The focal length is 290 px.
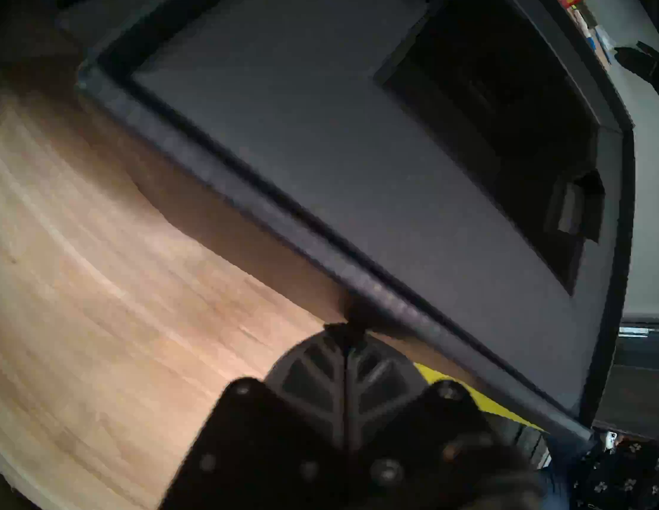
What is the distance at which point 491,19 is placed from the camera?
137 mm

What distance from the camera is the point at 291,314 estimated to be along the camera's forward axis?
0.210 metres

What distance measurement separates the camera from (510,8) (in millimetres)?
126

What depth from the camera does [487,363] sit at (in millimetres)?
93

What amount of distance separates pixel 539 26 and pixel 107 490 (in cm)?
40.3

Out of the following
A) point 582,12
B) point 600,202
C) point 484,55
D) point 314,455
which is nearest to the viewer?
point 314,455

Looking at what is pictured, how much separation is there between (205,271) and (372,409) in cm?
15.2

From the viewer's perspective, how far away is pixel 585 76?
14.7cm

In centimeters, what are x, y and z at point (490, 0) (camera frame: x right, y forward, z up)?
(8.8, 12.6, 14.2)

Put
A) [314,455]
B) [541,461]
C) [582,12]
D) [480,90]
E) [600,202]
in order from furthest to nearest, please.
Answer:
[541,461] → [582,12] → [480,90] → [600,202] → [314,455]

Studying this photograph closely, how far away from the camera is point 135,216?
0.576 ft

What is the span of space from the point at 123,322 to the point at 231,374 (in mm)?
77

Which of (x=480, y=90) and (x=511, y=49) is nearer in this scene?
(x=511, y=49)

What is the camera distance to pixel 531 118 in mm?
181

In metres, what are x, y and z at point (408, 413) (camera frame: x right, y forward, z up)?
(0.020, 0.068, -0.040)

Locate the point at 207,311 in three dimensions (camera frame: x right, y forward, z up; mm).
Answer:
(-81, 189, -38)

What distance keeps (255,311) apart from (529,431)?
182.9 cm

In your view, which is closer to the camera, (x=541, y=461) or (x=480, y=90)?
(x=480, y=90)

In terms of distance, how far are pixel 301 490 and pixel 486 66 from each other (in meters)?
0.236

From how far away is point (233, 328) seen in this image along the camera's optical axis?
19.4cm

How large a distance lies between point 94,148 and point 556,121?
1.016 feet

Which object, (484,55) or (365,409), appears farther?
(484,55)

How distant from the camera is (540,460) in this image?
4.420ft
